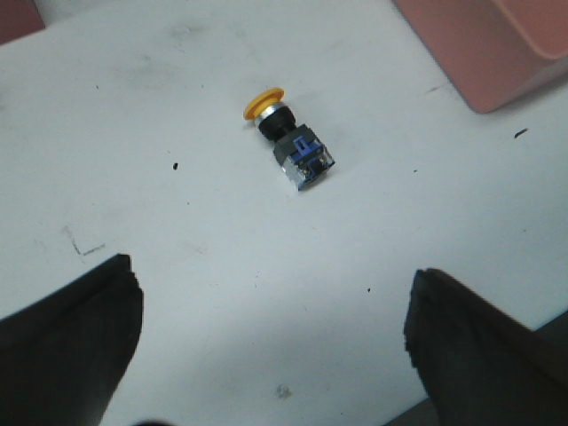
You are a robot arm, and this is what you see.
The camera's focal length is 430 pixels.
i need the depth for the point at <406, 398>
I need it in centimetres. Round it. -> The point at <406, 398> is at a depth of 30 centimeters.
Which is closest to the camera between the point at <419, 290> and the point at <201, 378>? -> The nearer to the camera, of the point at <419, 290> and the point at <201, 378>, is the point at <419, 290>.
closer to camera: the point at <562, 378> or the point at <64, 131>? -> Measured from the camera, the closer of the point at <562, 378> and the point at <64, 131> is the point at <562, 378>.
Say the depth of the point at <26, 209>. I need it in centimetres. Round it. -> Looking through the camera, the point at <26, 209> is about 33 centimeters away.
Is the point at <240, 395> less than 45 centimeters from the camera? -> yes
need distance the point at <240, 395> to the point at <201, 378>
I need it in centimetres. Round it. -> In the real scene, the point at <240, 395> and the point at <201, 378> are separated by 3 centimeters, point to point.
